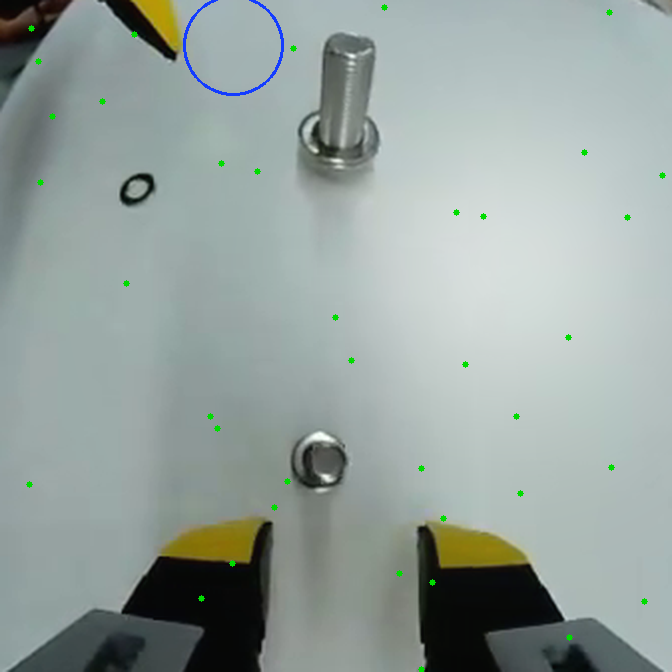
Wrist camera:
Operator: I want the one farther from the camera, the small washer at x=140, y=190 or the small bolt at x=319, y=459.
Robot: The small washer
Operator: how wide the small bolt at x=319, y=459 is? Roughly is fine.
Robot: 2 centimetres
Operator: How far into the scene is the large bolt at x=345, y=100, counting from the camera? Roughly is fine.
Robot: 14 centimetres
